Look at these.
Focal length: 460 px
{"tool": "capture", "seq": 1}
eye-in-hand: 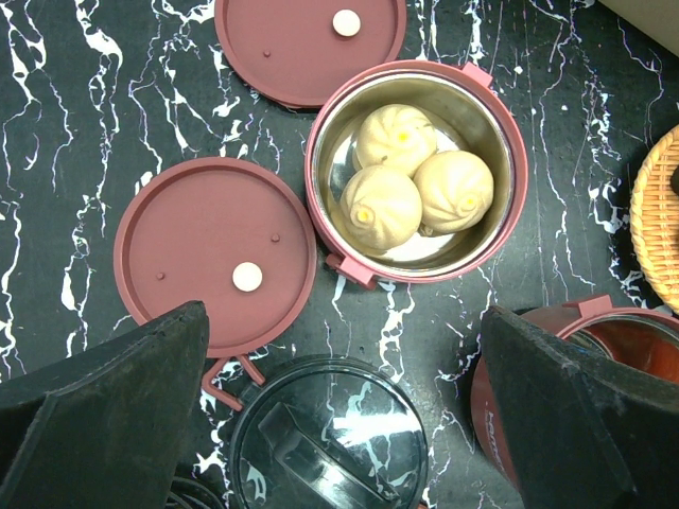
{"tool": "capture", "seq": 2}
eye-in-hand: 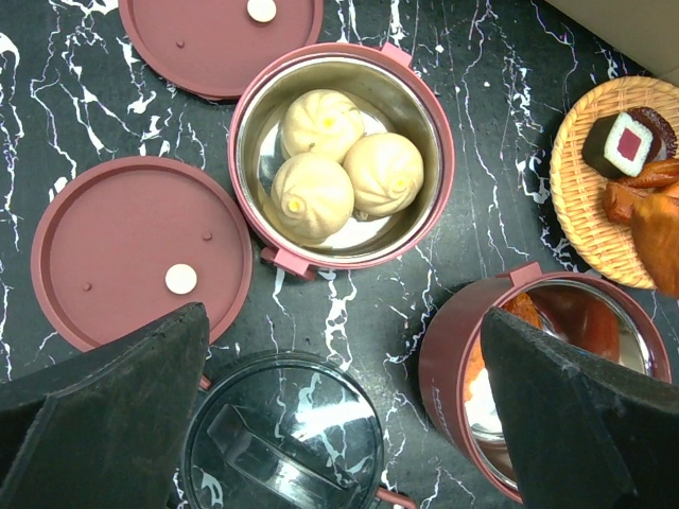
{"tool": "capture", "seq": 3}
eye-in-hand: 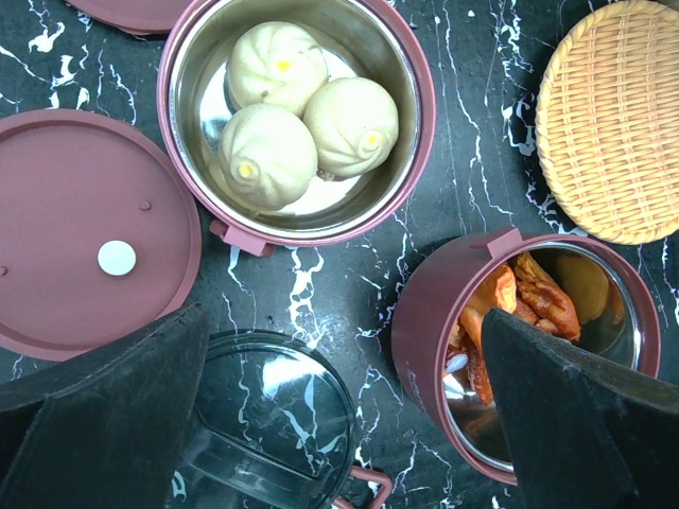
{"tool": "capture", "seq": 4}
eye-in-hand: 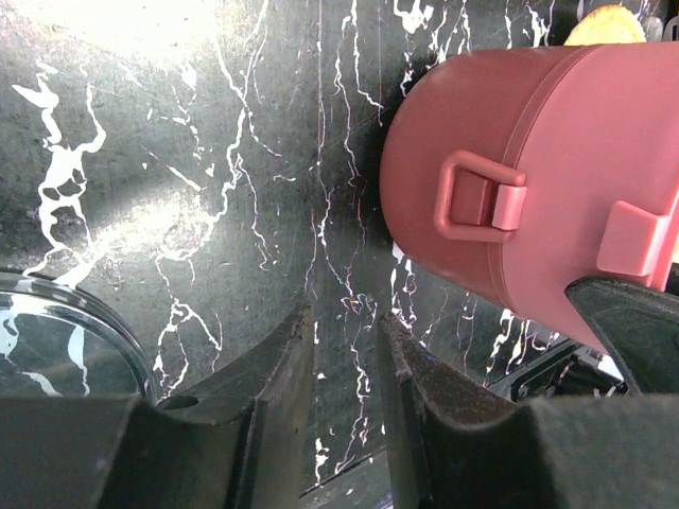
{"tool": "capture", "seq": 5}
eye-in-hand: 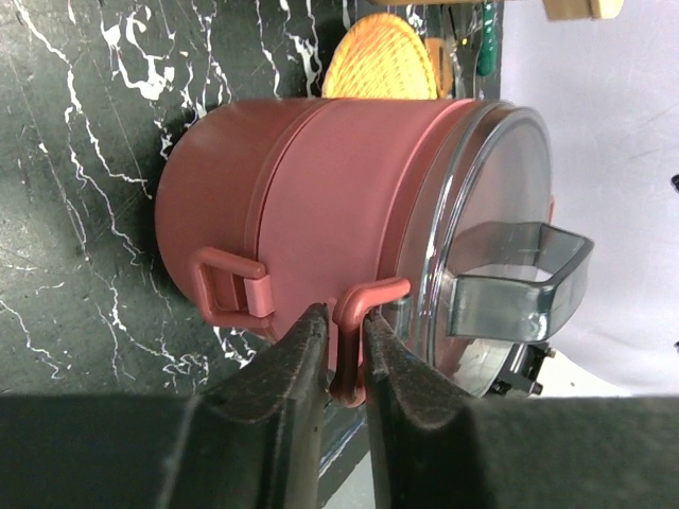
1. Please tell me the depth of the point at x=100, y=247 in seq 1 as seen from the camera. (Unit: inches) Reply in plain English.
The point at x=100, y=247 in seq 1 is at a depth of 13.4 inches.
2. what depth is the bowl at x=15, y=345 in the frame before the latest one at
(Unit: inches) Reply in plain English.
The camera is separated from the bowl at x=15, y=345 in the frame before the latest one by 7.5 inches.
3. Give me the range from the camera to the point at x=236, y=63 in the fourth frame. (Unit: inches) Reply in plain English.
The picture puts the point at x=236, y=63 in the fourth frame at a depth of 8.3 inches.
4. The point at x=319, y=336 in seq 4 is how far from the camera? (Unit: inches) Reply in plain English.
The point at x=319, y=336 in seq 4 lies at roughly 11.6 inches from the camera.
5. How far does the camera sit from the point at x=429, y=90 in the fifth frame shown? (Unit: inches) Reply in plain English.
The point at x=429, y=90 in the fifth frame shown lies at roughly 17.5 inches from the camera.
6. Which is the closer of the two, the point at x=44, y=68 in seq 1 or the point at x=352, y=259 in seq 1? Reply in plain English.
Comparing how far the point at x=44, y=68 in seq 1 and the point at x=352, y=259 in seq 1 are from the camera, the nearer is the point at x=352, y=259 in seq 1.
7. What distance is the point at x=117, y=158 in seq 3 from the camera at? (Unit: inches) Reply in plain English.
The distance from the camera to the point at x=117, y=158 in seq 3 comes out to 10.8 inches.
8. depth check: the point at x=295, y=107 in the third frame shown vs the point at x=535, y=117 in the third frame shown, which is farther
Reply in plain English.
Looking at the point at x=295, y=107 in the third frame shown and the point at x=535, y=117 in the third frame shown, the one further back is the point at x=535, y=117 in the third frame shown.
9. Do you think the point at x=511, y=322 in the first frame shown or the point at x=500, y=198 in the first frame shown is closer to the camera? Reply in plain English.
From the camera's viewpoint, the closer of the point at x=511, y=322 in the first frame shown and the point at x=500, y=198 in the first frame shown is the point at x=511, y=322 in the first frame shown.
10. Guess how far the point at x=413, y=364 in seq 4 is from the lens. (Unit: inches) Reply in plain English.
The picture puts the point at x=413, y=364 in seq 4 at a depth of 3.7 inches.
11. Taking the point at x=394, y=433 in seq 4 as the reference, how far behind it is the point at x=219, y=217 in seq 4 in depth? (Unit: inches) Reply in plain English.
Along the optical axis, the point at x=219, y=217 in seq 4 is offset behind the point at x=394, y=433 in seq 4 by 5.0 inches.
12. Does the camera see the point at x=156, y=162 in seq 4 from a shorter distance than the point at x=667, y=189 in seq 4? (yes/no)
No
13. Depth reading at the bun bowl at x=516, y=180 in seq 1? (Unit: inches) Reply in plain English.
The estimated depth of the bun bowl at x=516, y=180 in seq 1 from the camera is 11.9 inches.
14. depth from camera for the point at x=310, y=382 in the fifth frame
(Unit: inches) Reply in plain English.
The point at x=310, y=382 in the fifth frame has a depth from the camera of 3.9 inches.
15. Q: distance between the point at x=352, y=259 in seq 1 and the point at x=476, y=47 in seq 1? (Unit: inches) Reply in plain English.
The distance from the point at x=352, y=259 in seq 1 to the point at x=476, y=47 in seq 1 is 8.5 inches.
